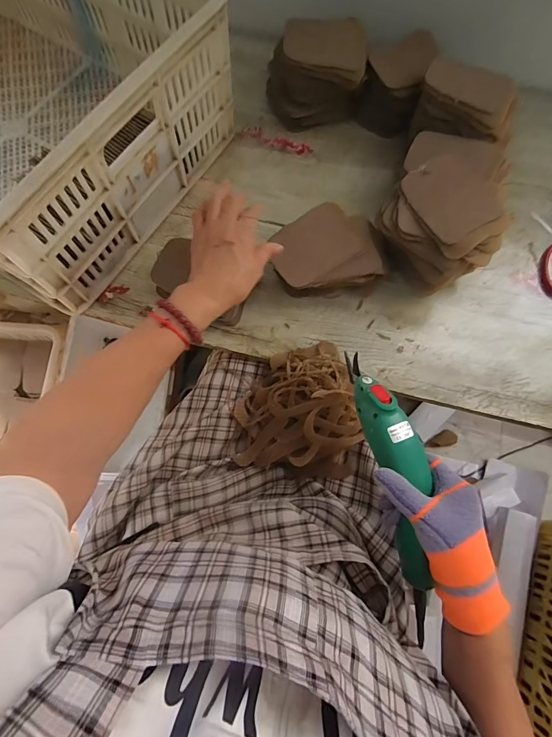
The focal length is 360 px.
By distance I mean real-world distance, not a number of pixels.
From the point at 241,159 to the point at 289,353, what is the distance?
1.151ft

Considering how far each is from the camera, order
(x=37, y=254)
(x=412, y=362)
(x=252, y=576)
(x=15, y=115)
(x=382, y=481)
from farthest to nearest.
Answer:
(x=15, y=115) → (x=412, y=362) → (x=37, y=254) → (x=382, y=481) → (x=252, y=576)

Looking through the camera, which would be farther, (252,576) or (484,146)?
(484,146)

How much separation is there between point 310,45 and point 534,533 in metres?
1.087

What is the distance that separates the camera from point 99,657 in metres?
0.176

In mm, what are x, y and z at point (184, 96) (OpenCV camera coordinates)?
(-121, -356, 469)

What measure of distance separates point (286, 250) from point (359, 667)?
413mm

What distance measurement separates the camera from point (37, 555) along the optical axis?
8.55 inches

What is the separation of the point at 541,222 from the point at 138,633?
0.726 m

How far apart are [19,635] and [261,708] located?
0.131 meters

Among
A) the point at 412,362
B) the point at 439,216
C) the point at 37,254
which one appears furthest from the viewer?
the point at 412,362

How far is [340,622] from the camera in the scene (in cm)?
24.1

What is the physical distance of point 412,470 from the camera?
0.343m

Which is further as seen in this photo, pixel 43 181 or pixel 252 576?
pixel 43 181

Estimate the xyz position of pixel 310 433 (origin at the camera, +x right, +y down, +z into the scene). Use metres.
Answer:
(0.042, 0.078, 0.431)

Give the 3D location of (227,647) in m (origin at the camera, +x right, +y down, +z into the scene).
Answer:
(-0.025, 0.143, 0.184)

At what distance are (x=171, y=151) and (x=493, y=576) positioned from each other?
2.012ft

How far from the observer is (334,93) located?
0.588m

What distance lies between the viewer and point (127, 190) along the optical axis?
1.527 feet

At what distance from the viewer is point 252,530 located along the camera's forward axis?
0.376m

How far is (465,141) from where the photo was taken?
20.09 inches

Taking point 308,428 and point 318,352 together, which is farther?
point 318,352

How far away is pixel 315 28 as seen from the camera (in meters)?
0.534
